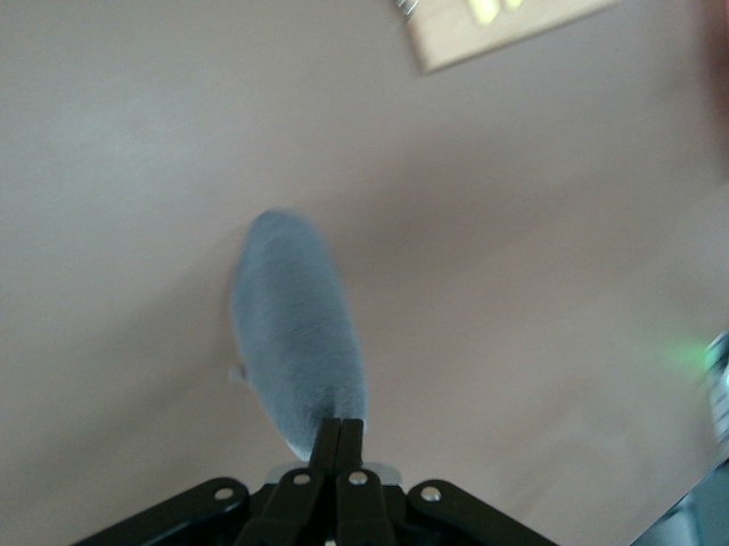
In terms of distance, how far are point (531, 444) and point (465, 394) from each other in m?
0.158

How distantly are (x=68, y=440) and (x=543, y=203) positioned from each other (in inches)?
24.40

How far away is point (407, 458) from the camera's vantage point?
57.6cm

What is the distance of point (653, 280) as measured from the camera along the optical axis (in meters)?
0.714

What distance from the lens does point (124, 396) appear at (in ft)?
1.422

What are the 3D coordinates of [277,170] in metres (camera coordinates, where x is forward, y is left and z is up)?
(0.465, 0.096, 0.114)

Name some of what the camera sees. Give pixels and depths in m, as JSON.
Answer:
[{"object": "cloth", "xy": [297, 330], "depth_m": 0.231}]

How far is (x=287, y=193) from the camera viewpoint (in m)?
0.472

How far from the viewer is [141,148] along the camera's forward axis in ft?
1.354

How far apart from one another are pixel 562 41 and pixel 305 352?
57.9cm

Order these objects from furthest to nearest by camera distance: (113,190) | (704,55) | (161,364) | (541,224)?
(704,55) > (541,224) > (161,364) > (113,190)

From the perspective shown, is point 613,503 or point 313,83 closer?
point 313,83

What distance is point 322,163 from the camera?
0.483 m

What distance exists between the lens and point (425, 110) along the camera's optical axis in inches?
20.57

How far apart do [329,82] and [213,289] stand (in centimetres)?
25.3

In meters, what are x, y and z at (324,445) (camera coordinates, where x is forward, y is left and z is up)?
(0.140, 0.014, -0.053)

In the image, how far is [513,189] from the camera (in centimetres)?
58.5

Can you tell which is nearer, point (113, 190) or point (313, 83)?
point (113, 190)
